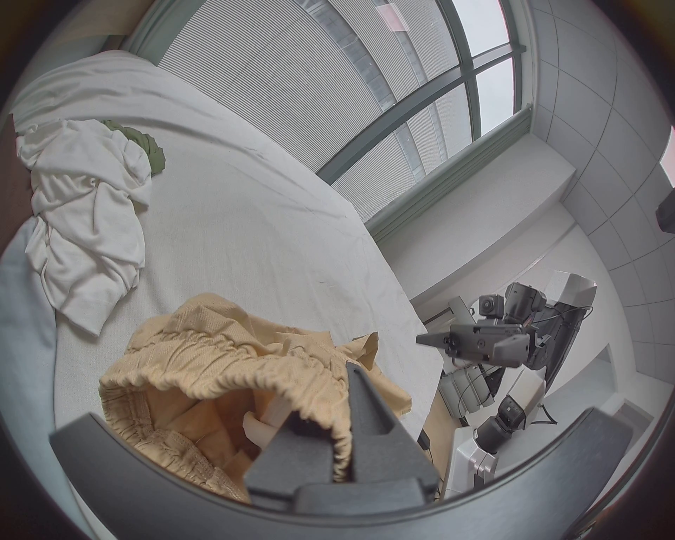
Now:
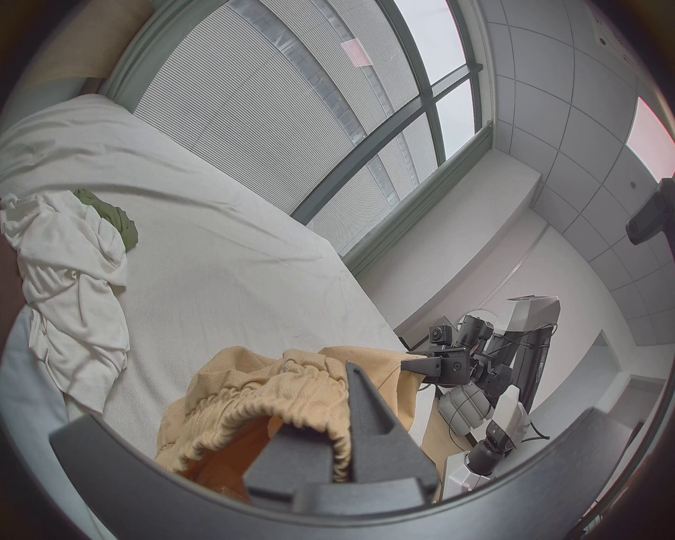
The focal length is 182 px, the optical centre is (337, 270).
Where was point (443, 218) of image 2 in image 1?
[472, 196]
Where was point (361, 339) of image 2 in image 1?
[381, 299]
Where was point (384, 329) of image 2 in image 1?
[401, 297]
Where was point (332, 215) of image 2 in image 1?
[358, 178]
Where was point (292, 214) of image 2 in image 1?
[317, 173]
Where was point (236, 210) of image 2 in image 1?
[264, 158]
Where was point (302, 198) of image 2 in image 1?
[327, 159]
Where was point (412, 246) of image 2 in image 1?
[436, 220]
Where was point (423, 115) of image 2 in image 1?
[460, 86]
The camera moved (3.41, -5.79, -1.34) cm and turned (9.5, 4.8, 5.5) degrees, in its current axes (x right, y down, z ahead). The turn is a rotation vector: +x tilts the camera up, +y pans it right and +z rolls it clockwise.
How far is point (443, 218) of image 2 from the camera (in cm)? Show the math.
Match in image 1: (472, 196)
Lens distortion: too large to triangulate
Estimated depth: about 191.9 cm
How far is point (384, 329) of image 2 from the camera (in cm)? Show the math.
Match in image 1: (401, 297)
Lens distortion: small
With the camera's turn undone = (401, 297) rotated by (-9.5, -4.8, -5.5) degrees = (390, 322)
Parallax in y = 322 - 329 = -7 px, too small to triangulate
Estimated depth: about 101.2 cm
